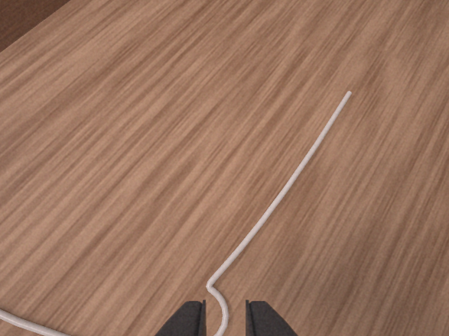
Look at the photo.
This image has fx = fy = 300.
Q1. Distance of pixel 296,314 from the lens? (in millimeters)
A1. Its depth is about 206 mm.

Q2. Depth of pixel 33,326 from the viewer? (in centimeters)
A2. I'd say 17.7 cm.

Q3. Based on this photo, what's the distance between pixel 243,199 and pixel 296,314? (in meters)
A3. Close to 0.088 m.

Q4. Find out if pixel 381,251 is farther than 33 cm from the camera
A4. No.

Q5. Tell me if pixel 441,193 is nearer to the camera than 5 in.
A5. No.

